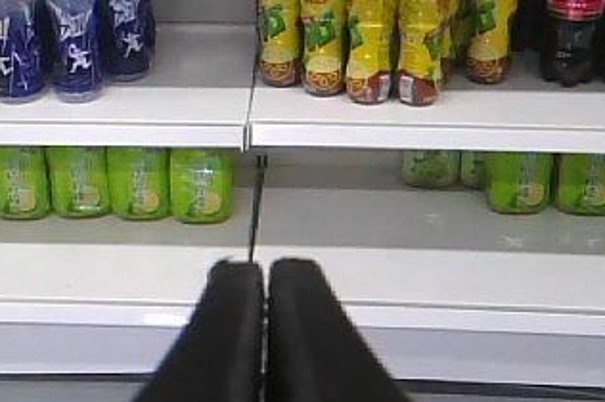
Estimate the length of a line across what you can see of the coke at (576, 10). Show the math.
Physical size ≈ 7.4 cm
Opposite edges: (547, 6), (602, 14)
Apparent size = √((602 - 547)² + (14 - 6)²) = 56 px
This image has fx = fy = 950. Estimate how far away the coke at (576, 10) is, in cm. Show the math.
Distance = focal length × physical size / apparent size = 950 × 7.4 / 56 = 125.5 cm
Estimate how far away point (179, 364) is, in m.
0.091
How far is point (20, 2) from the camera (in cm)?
129.1
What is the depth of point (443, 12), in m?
1.267
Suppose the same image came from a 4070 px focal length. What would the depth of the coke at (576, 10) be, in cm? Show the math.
Distance = focal length × physical size / apparent size = 4070 × 7.4 / 56 = 537.8 cm
